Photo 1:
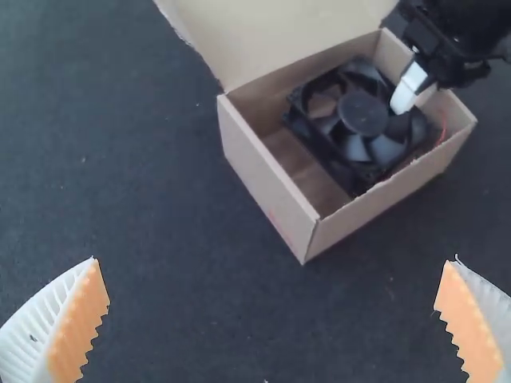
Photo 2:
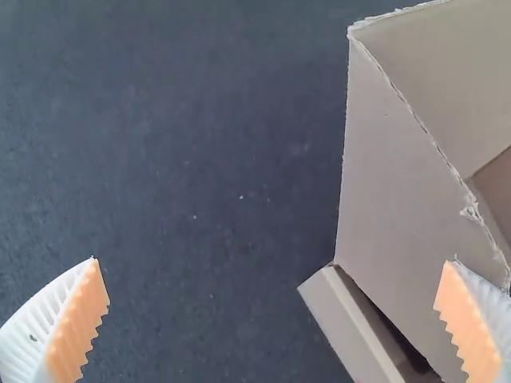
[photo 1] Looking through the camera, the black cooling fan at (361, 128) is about thirty-three centimetres away.
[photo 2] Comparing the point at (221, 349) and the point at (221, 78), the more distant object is the point at (221, 78).
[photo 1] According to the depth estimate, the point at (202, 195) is thirty-nine centimetres from the camera.
